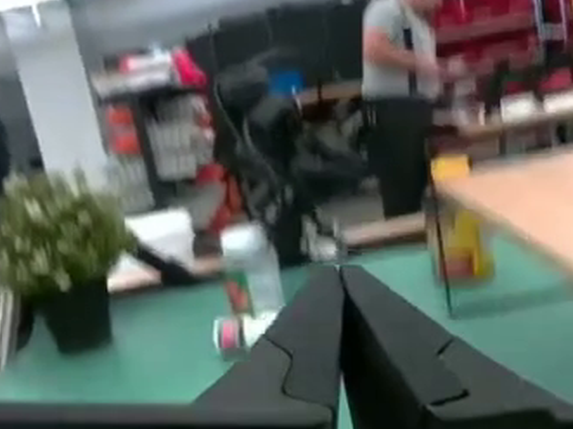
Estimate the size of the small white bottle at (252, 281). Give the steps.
Real span ≈ 9.7 cm
Edges: (242, 223), (258, 314)
Apparent span = sqrt((258 - 242)^2 + (314 - 223)^2) = 92 px
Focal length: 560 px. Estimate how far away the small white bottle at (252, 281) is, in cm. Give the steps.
Depth = focal length * real span / apparent span = 560 * 9.7 / 92 = 59.0 cm
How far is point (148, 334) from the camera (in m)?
0.666
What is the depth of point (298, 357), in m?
0.068
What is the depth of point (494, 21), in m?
4.080
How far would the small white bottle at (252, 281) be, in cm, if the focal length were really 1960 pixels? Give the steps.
Depth = focal length * real span / apparent span = 1960 * 9.7 / 92 = 206.7 cm
